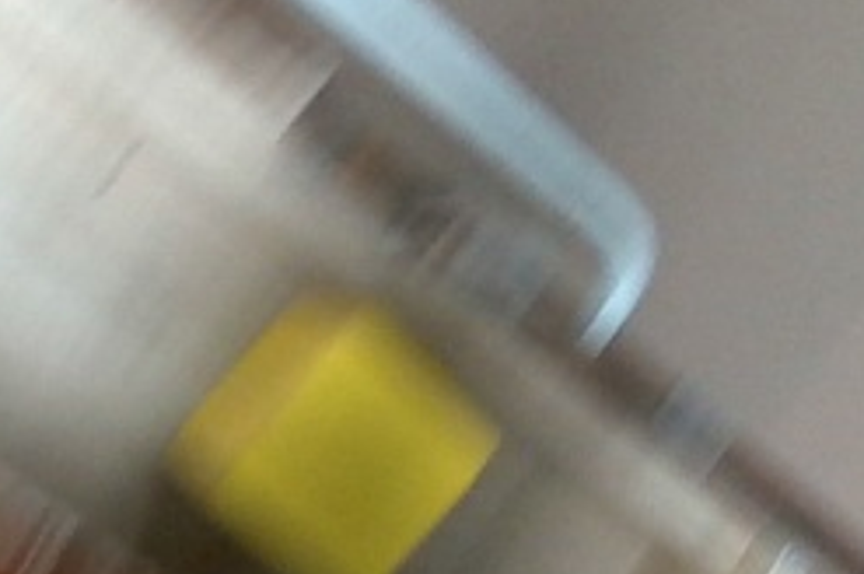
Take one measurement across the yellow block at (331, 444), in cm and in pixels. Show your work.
Real span ≈ 6.3 cm
Edges: (240, 364), (429, 530)
Apparent span = √((429 − 240)² + (530 − 364)²) = 252 px
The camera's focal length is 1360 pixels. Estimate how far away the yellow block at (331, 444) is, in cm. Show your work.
Depth = focal length × real span ÷ apparent span = 1360 × 6.3 ÷ 252 = 34.0 cm
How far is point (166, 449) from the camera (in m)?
0.35
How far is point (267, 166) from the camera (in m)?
0.32
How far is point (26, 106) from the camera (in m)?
0.32
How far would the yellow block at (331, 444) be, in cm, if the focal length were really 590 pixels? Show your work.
Depth = focal length × real span ÷ apparent span = 590 × 6.3 ÷ 252 = 14.8 cm
